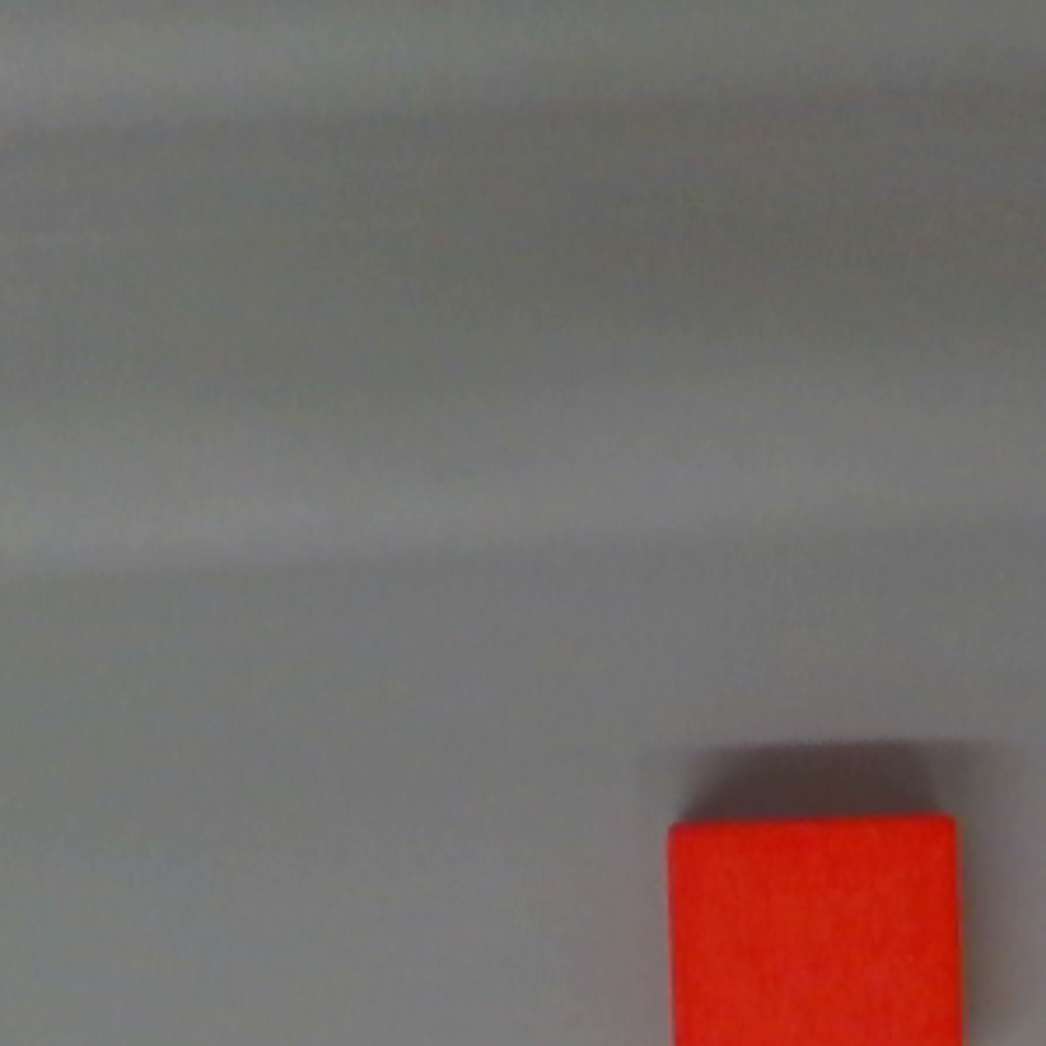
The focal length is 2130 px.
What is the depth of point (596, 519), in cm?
34.3
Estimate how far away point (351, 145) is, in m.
0.34
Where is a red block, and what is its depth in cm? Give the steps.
Position in the image: (813, 928)
Opposite edges: (671, 967), (955, 957)
Size in the image = √((955 - 671)² + (967 - 957)²) = 284 px
True size ≈ 4.4 cm
Distance = focal length × true size / size in the image = 2130 × 4.4 / 284 = 33.0 cm
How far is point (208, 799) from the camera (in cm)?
34.3
